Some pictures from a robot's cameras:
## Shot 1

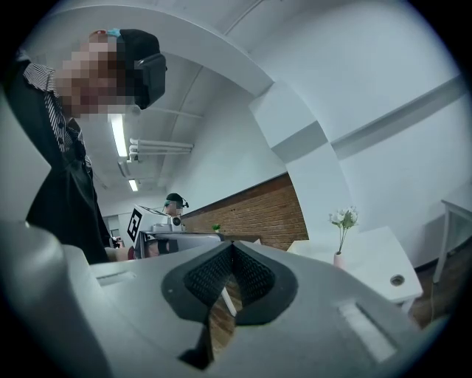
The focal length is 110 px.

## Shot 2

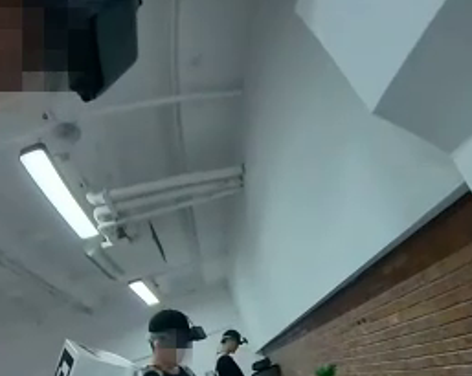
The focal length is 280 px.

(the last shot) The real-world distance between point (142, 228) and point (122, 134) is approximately one hundred six centimetres.
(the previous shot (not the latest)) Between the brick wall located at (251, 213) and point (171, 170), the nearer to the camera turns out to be the brick wall located at (251, 213).
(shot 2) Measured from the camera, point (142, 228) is three hundred seventeen centimetres away.
